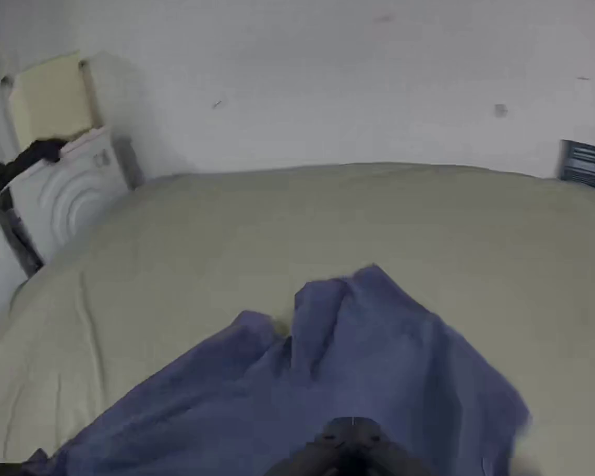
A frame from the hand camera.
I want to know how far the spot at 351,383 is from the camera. 26.1 centimetres
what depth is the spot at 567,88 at 55.3 centimetres
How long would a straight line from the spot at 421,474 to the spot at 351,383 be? 22.2 centimetres
